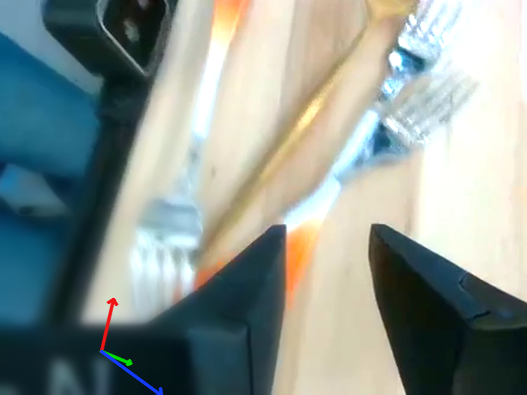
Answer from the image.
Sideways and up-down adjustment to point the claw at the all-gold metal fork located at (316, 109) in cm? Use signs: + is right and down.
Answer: (-0.3, -2.1)
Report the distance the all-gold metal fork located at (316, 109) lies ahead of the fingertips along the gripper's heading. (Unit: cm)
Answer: 9.4
